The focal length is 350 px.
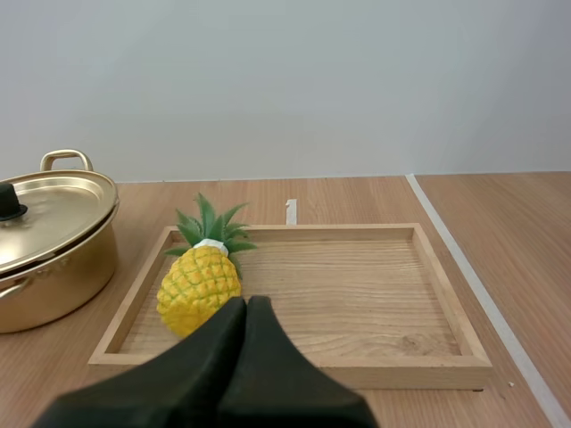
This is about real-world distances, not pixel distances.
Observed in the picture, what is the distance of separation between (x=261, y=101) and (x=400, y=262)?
0.26 meters

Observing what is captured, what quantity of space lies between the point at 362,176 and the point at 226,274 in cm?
29.1

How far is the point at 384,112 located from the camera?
438 millimetres

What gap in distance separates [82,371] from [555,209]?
498mm

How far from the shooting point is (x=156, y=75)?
41.9 cm

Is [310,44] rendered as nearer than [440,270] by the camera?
No

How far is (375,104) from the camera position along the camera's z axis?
0.43 meters

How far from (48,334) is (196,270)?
0.491 ft

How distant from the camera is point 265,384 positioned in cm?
6.0

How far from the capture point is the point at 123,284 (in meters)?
0.32

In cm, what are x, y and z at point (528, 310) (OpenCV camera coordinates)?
(19.4, 7.6, 27.8)

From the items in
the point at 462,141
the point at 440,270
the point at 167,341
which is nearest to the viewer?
the point at 167,341

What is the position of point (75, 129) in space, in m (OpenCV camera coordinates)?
(-0.285, -0.117, 0.460)

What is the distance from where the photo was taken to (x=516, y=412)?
21.3cm

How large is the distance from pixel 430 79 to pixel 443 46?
0.04 metres

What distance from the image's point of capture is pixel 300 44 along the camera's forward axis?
0.40 meters

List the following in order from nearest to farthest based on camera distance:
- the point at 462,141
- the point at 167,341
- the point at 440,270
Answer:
the point at 167,341 < the point at 440,270 < the point at 462,141

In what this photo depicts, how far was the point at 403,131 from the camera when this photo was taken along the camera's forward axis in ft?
1.48

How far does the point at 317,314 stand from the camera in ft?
0.91

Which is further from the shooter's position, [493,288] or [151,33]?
[151,33]

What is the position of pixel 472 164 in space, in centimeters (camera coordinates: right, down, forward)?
(25.2, -7.2, 47.3)

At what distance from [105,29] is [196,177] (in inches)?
8.01

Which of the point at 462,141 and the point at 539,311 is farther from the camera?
the point at 462,141
